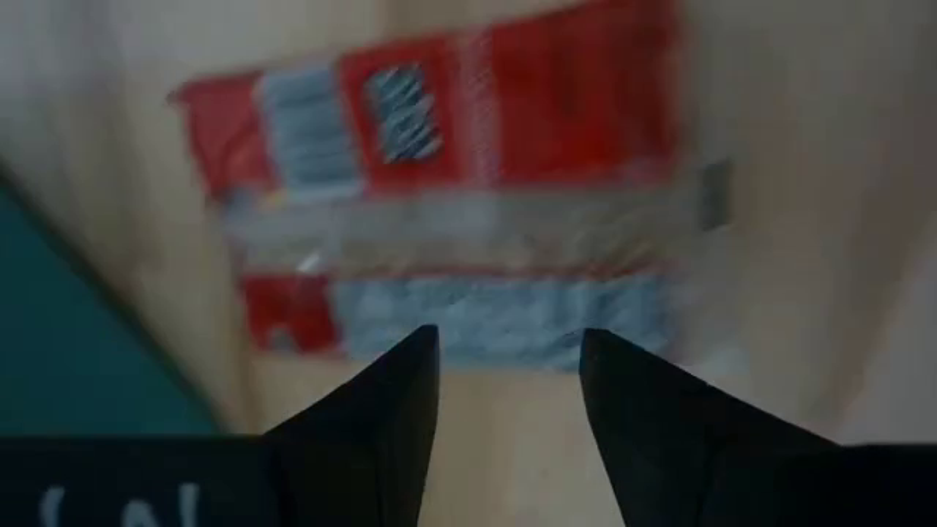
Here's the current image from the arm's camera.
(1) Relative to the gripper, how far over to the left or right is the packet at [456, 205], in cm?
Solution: 1.5 cm left
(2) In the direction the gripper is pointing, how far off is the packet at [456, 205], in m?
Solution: 0.037 m
